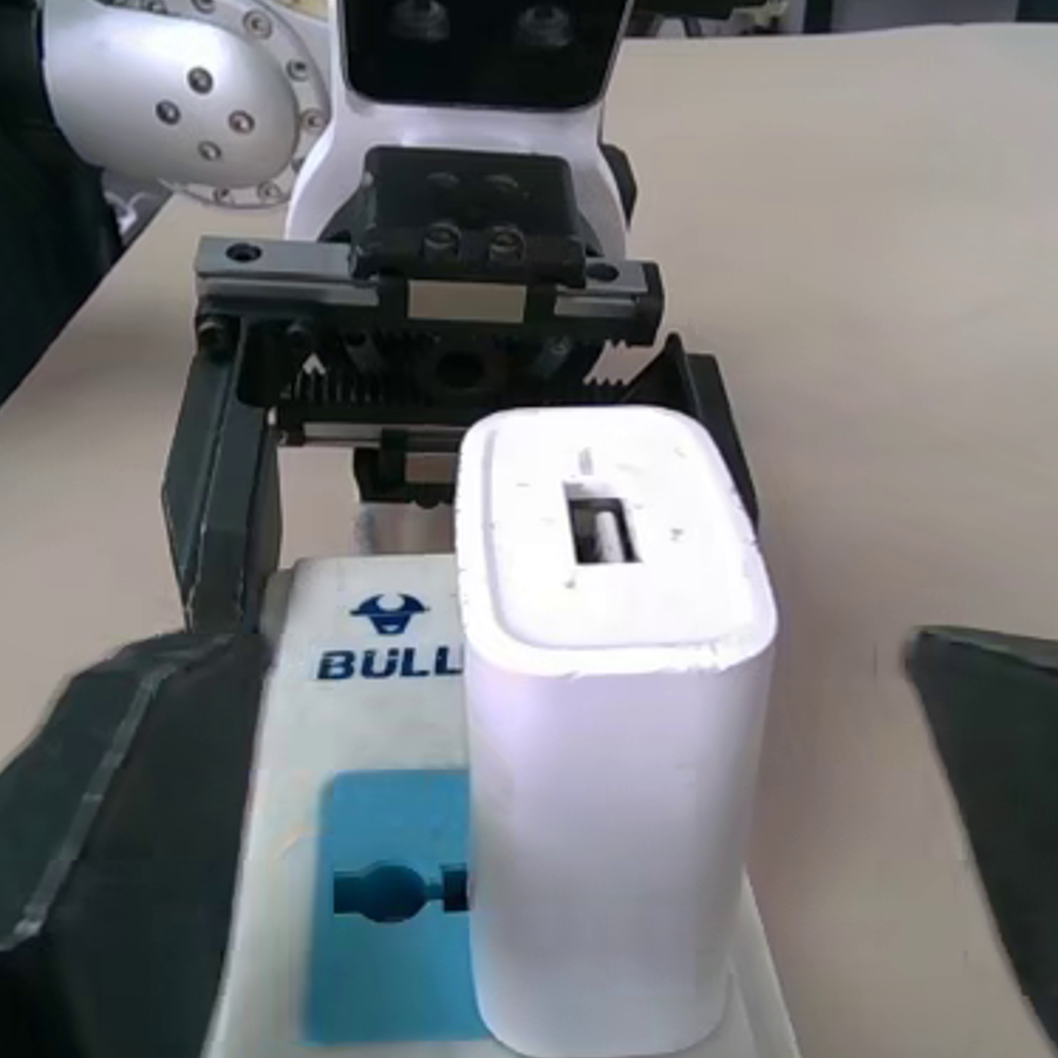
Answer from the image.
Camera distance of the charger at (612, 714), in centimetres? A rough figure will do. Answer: 9 centimetres
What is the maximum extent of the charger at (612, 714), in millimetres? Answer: 60 millimetres
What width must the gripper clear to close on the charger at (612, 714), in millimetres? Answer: 25 millimetres
